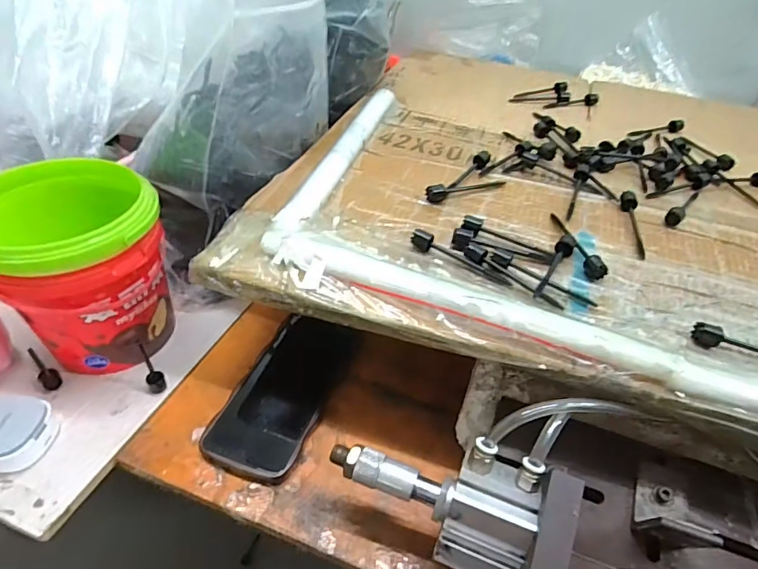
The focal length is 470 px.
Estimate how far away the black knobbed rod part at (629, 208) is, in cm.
42.7
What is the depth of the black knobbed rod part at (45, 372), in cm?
42.9
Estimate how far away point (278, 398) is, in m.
0.420
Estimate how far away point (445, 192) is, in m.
0.443
